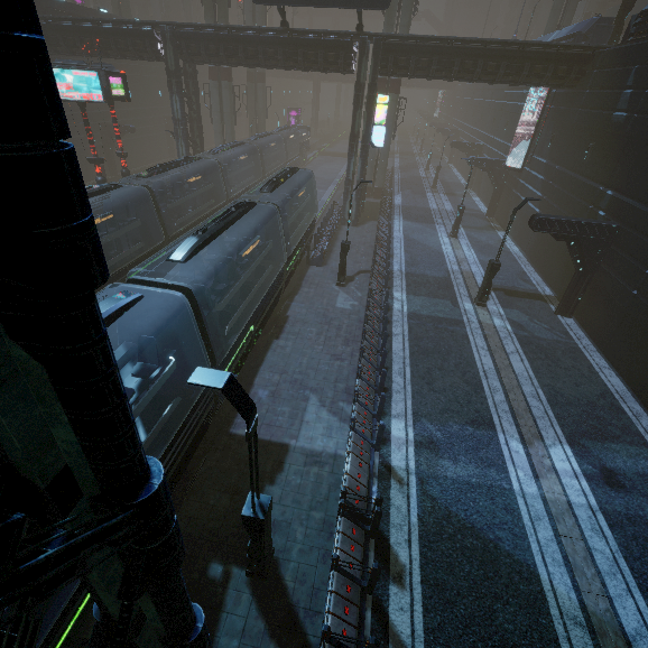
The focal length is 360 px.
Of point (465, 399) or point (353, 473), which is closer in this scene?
point (353, 473)

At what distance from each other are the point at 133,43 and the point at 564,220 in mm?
29029

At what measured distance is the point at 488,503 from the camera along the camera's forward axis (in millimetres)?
10063

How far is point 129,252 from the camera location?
1624cm

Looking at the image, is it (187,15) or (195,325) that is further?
(187,15)

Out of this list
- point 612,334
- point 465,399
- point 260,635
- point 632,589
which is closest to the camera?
point 260,635

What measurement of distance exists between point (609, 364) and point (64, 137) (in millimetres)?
19947

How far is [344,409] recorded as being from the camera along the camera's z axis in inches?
492

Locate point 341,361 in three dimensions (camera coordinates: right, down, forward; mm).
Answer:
(692, 1542, 14683)

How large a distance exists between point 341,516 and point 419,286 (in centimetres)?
1521

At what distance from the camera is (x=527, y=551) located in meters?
9.11

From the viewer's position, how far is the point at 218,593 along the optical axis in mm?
7745

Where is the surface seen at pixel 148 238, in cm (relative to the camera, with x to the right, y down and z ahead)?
(-919, -448, 1847)

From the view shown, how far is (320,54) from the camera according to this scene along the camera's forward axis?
899 inches

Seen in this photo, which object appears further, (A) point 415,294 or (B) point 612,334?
(A) point 415,294

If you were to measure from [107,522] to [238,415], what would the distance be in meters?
9.87

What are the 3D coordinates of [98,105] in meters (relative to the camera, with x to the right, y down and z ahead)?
(-22.36, -21.54, 34.71)

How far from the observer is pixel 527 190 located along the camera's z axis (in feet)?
89.6

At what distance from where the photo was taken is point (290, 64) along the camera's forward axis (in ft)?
77.8

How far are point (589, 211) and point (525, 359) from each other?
9.60m

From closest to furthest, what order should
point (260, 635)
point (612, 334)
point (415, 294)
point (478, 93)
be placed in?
point (260, 635) < point (612, 334) < point (415, 294) < point (478, 93)

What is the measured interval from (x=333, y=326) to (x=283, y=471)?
7.80 meters

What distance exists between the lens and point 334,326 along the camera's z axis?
1676 cm
